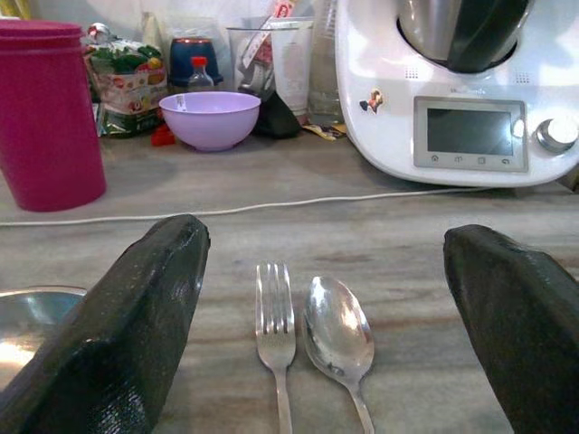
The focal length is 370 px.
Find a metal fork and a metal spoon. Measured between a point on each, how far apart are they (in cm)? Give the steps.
Metal fork: pixel (276, 330), depth ≈ 21.4 cm
Metal spoon: pixel (339, 337), depth ≈ 20.5 cm
Difference in the image plane ≈ 3.6 cm
Depth difference = 21.4 - 20.5 = 0.9 cm
Straight-line distance = √(difference in the image plane² + depth difference²) = √(3.6² + 0.9²) = 3.7 cm
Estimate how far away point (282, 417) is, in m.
0.17
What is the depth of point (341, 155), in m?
0.51
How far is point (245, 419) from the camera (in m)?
0.17
